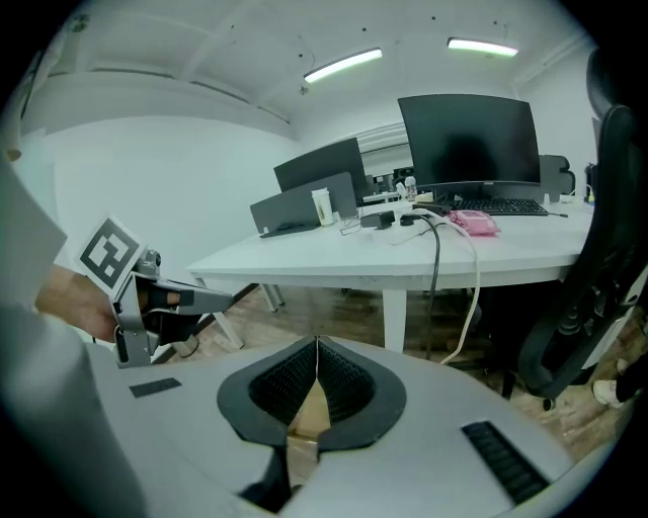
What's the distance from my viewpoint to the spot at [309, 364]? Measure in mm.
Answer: 94
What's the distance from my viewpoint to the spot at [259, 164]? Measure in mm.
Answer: 2208
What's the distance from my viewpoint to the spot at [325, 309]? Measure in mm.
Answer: 1332
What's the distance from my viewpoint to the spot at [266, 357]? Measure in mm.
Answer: 73
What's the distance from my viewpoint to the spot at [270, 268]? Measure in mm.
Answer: 405
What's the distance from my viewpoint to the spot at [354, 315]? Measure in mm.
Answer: 1172
